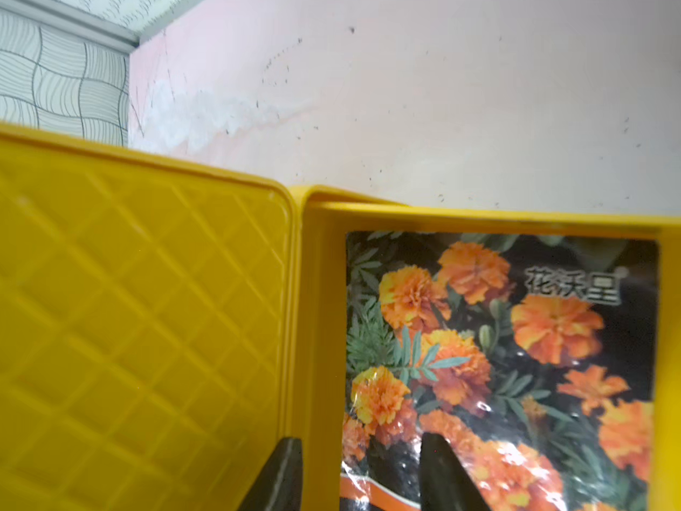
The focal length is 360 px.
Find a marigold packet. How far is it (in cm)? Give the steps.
Pixel: (503, 330)
Endpoints: (344, 402), (652, 410)
Size in pixels = √((652 - 344)² + (410 - 402)²) = 308 px
Real size ≈ 11.0 cm
Distance from the camera = focal length × real size / size in pixels = 360 × 11.0 / 308 = 12.9 cm
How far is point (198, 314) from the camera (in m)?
0.084
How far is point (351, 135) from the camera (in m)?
0.286
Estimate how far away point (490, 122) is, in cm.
21.8
